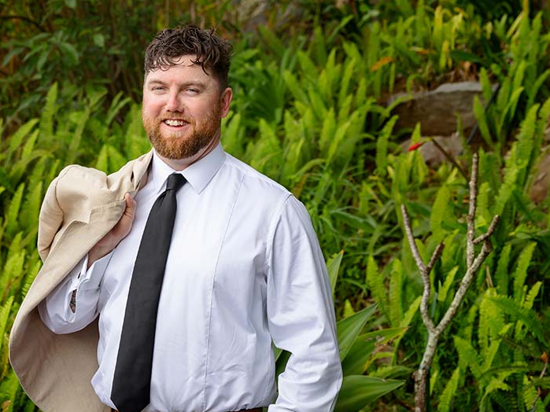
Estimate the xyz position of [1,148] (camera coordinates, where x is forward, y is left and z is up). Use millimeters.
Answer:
(5478, 1709, 359)

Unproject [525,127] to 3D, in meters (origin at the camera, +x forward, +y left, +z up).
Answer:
(4.48, -1.31, 0.41)

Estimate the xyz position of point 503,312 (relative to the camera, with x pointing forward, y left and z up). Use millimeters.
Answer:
(3493, -938, -438)

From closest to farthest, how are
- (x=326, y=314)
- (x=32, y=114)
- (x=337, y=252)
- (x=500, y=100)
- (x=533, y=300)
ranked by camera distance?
(x=326, y=314), (x=533, y=300), (x=337, y=252), (x=500, y=100), (x=32, y=114)

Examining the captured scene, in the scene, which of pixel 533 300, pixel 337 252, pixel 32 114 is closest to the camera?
pixel 533 300

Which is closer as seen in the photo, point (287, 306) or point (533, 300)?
point (287, 306)

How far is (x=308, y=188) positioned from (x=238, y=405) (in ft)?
9.37

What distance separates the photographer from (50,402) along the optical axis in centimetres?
241

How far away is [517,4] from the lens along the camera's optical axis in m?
6.19

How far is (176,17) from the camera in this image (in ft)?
22.0

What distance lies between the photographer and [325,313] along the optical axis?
2042 millimetres

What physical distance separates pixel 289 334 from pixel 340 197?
113 inches

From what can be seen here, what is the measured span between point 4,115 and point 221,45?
176 inches

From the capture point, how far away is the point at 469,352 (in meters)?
3.34

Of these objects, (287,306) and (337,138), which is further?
(337,138)

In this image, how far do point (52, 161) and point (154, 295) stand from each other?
325 centimetres

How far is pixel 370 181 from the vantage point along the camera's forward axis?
5.07 m

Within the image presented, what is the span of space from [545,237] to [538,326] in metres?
0.61

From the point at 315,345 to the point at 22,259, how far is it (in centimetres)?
231

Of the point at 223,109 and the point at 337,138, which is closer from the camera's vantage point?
the point at 223,109

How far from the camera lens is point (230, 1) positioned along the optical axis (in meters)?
8.31

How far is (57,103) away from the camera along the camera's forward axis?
5.96m

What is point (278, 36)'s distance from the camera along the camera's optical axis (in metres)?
7.28
